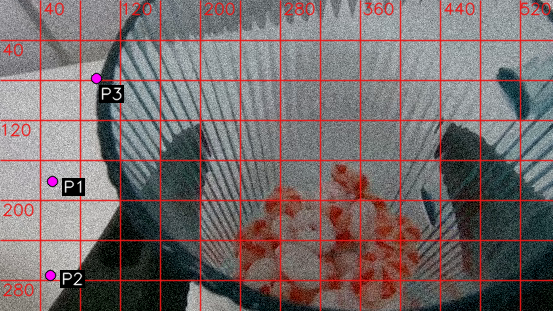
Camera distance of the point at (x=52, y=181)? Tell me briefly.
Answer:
19.8cm, roughly.
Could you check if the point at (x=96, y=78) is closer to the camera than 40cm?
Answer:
Yes.
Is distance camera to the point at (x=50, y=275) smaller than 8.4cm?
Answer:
No.
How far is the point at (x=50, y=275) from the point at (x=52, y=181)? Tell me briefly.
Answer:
Approximately 4.9cm.
